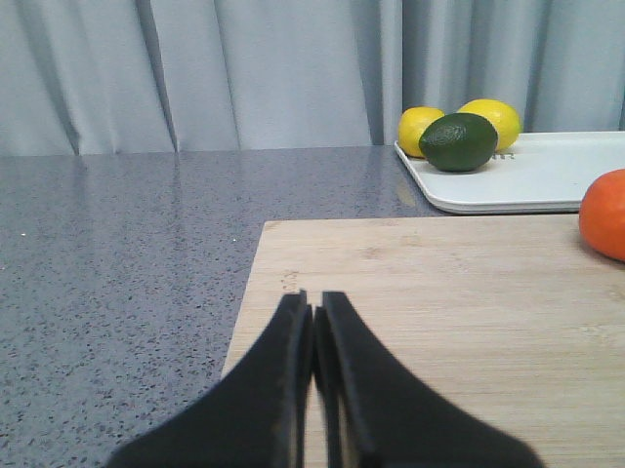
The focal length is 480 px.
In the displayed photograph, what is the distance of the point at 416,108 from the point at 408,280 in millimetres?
365

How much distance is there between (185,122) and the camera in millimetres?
670

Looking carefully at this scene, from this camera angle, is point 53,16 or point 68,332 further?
point 53,16

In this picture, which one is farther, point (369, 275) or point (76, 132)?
point (76, 132)

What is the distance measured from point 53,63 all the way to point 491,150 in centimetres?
57.0

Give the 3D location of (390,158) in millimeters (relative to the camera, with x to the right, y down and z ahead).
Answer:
(99, -70, 618)

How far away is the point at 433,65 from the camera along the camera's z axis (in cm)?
67.6

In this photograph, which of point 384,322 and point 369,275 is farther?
point 369,275

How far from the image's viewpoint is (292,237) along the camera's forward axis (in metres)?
0.35

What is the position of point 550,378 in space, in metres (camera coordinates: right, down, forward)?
(0.103, 0.072, 0.209)

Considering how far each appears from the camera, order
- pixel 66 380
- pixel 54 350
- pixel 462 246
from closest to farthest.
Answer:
pixel 66 380 → pixel 54 350 → pixel 462 246

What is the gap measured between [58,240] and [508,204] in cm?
38.6

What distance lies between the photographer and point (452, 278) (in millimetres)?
292

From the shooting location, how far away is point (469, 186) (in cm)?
49.6

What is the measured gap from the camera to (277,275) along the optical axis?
30.1cm

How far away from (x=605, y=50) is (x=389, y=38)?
29.6 cm

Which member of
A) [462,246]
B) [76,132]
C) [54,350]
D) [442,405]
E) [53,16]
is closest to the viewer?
[442,405]

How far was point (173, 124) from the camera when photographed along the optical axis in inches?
26.37

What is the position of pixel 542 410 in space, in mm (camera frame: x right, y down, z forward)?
(91, 79, 192)

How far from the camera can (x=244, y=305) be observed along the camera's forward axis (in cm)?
27.1

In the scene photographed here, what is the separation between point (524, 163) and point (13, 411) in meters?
0.54

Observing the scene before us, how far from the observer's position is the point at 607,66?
660mm

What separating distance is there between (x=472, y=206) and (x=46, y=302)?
33.6 centimetres
